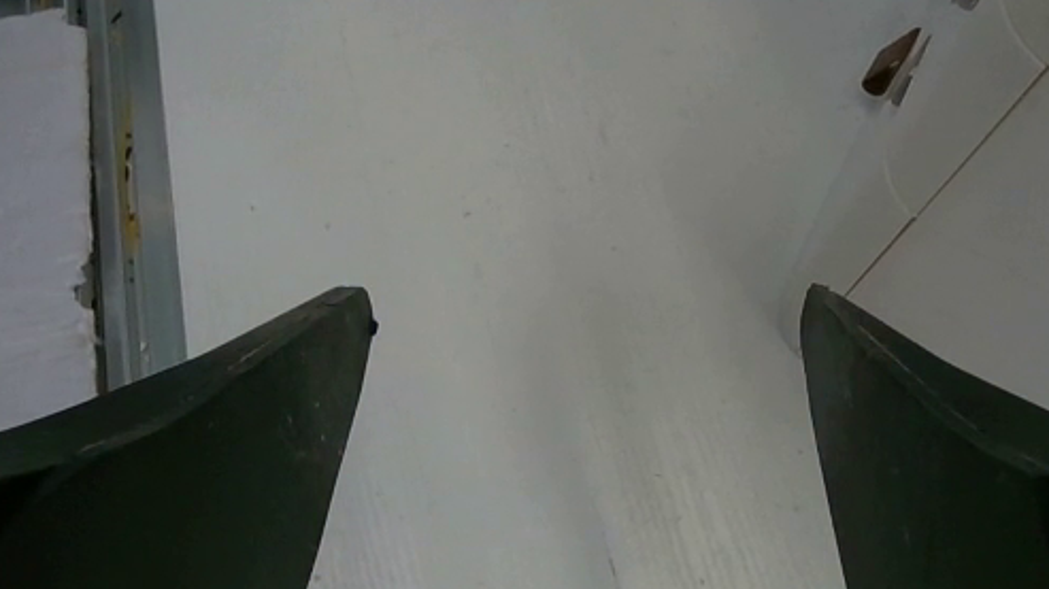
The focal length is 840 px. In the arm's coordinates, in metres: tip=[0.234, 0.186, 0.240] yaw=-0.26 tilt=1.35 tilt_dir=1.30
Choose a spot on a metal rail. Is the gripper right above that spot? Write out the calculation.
Metal rail: at (118, 79)
Where the gripper would land: (569, 495)
Offset right in the picture ≈ -0.242 m
Offset up in the picture ≈ 0.204 m
Picture right, in the arm's axes = (cos(yaw), sin(yaw)) = (cos(-0.26), sin(-0.26)) = (0.966, -0.257)
Picture up, in the arm's axes = (-sin(yaw), cos(yaw)) = (0.257, 0.966)
Move = offset right × picture right + offset up × picture up = -0.242 × (0.966, -0.257) + 0.204 × (0.257, 0.966) = (-0.181, 0.259) m
New position = tip + move = (0.234, 0.186) + (-0.181, 0.259) = (0.053, 0.445) m
Length of the move = √((-0.181)² + 0.259²) = 0.316 m
Lined up (within 0.02 m)? 0.316 ≥ 0.02, so no
